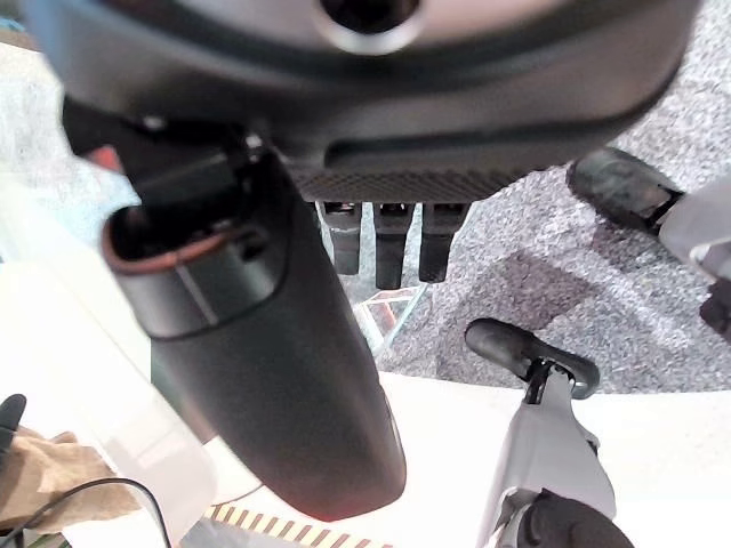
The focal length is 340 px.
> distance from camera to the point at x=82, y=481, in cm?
About 31.2 centimetres
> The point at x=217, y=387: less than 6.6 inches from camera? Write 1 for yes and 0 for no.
1
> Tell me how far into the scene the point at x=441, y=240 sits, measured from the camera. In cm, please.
About 15.1 centimetres
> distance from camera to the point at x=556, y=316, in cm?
About 56.2 centimetres
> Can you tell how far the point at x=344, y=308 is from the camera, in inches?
About 3.4 inches
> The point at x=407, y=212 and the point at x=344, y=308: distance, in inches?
About 2.9 inches
